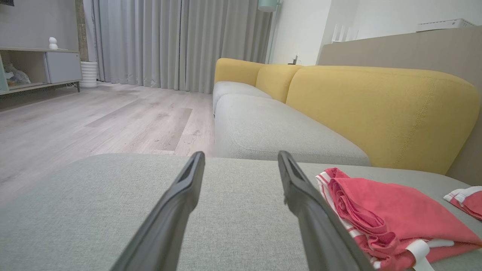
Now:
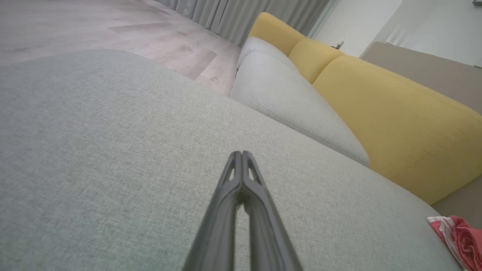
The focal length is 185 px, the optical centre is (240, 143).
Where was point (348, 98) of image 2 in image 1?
[322, 104]
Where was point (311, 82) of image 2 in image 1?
[284, 102]
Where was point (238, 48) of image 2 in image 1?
[210, 95]
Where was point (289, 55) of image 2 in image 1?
[255, 84]
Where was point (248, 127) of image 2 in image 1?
[228, 186]
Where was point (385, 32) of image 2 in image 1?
[328, 34]
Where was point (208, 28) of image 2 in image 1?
[177, 88]
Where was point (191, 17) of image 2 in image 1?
[159, 86]
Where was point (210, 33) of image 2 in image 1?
[181, 93]
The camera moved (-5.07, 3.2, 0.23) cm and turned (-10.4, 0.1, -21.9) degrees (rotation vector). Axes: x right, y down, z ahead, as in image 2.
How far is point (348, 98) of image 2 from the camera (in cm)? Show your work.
Same point in image 1: (322, 104)
Lens distortion: small
Without the rotation = (322, 104) rotated by (10.4, -0.1, 21.9) degrees = (340, 104)
Disparity in x = 340 − 348 = -8 px, too small to triangulate
Estimated depth ≈ 107.5 cm
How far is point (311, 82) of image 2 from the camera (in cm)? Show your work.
Same point in image 1: (284, 102)
Lens distortion: small
Without the rotation = (284, 102) rotated by (10.4, -0.1, 21.9) degrees = (305, 87)
Disparity in x = 305 − 311 = -6 px, too small to triangulate
Estimated depth ≈ 161.5 cm
